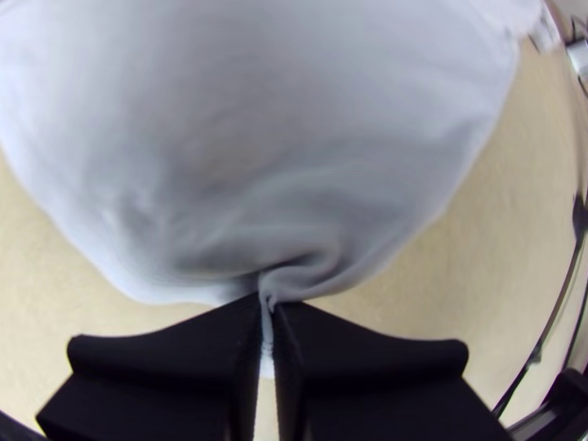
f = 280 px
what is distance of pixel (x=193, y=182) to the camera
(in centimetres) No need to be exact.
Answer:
11 centimetres
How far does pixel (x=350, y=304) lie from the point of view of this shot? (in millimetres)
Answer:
129 millimetres
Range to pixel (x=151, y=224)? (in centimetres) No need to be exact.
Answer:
11 centimetres
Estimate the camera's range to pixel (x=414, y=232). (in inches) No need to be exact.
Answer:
5 inches
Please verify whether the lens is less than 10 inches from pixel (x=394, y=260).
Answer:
yep
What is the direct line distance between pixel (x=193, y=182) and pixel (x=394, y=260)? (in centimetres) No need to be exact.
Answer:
10 centimetres
